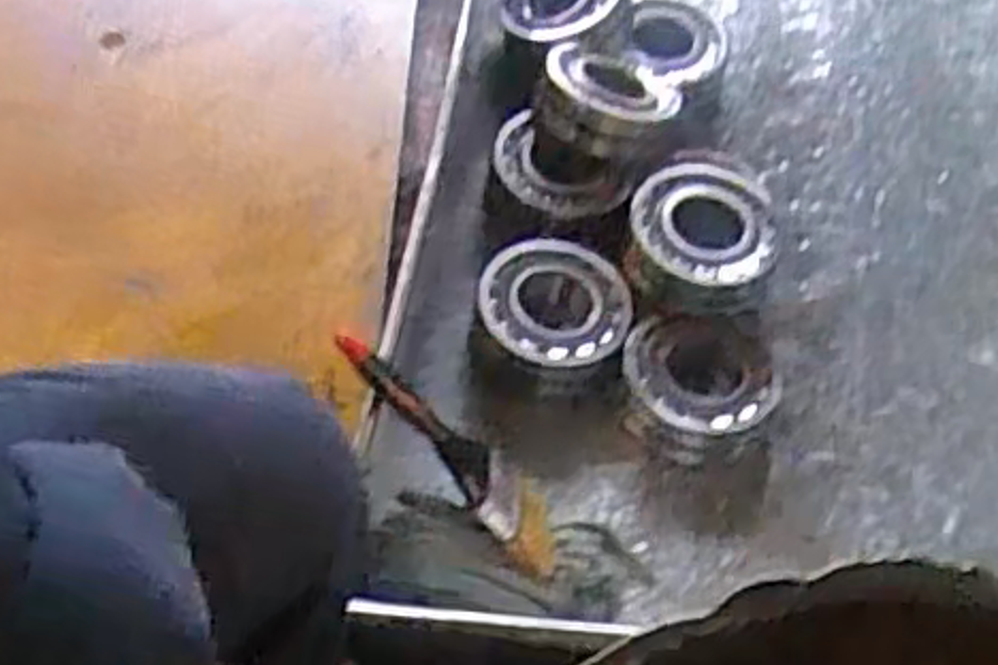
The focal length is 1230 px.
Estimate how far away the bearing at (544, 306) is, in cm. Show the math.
Edges: (474, 306), (635, 306)
Real size ≈ 11.9 cm
Size in pixels = 635 - 474 = 161 px
Distance from the camera = focal length * real size / size in pixels = 1230 * 11.9 / 161 = 90.9 cm
